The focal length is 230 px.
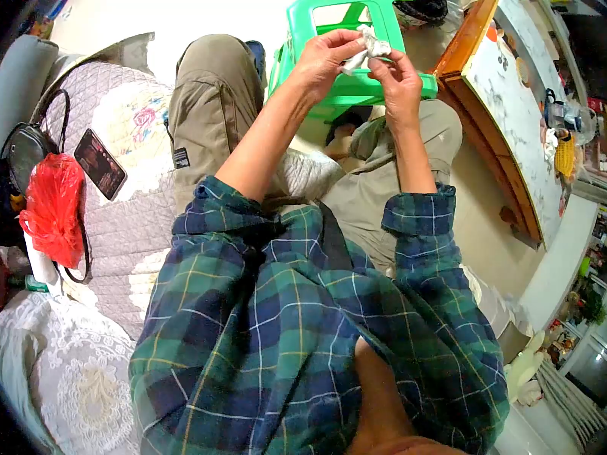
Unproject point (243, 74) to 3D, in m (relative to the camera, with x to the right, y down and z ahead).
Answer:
(-0.090, -0.214, 0.272)

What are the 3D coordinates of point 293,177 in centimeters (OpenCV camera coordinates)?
(-2.1, -10.4, 48.2)

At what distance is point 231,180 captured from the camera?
0.263m

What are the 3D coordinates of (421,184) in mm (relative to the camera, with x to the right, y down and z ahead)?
(175, -64, 314)

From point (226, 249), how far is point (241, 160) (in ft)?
0.340

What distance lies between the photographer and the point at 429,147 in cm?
33.4

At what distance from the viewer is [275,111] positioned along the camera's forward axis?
255 millimetres

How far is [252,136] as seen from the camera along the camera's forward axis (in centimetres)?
26.0

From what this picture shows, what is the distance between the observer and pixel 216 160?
311 millimetres

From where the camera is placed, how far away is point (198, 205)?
26.0 cm

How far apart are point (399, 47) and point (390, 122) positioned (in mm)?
172

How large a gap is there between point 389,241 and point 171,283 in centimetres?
35.5

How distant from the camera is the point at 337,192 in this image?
46.9cm

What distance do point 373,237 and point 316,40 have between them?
33.5 centimetres

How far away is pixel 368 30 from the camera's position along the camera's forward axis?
0.685 feet

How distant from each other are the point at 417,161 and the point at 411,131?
1.84 inches

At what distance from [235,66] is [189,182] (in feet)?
0.590

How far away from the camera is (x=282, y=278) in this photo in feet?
0.828
